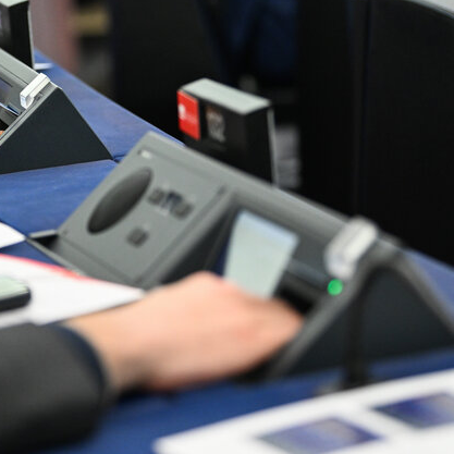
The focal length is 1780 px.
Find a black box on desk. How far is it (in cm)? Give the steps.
Pixel: (229, 126)
Edges: (180, 89), (275, 173)
Size in the image = √((275 − 180)² + (173 − 89)²) = 127 px
True size ≈ 8.7 cm
Distance from the camera = focal length × true size ÷ size in the image = 1780 × 8.7 ÷ 127 = 121.9 cm
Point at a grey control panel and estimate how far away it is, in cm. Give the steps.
Pixel: (182, 220)
Edges: (34, 237), (341, 224)
Size in the image = √((341 − 34)² + (237 − 224)²) = 307 px
True size ≈ 21.2 cm
Distance from the camera = focal length × true size ÷ size in the image = 1780 × 21.2 ÷ 307 = 122.9 cm
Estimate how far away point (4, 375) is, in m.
1.04
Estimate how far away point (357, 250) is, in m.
1.05
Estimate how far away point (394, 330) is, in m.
1.07
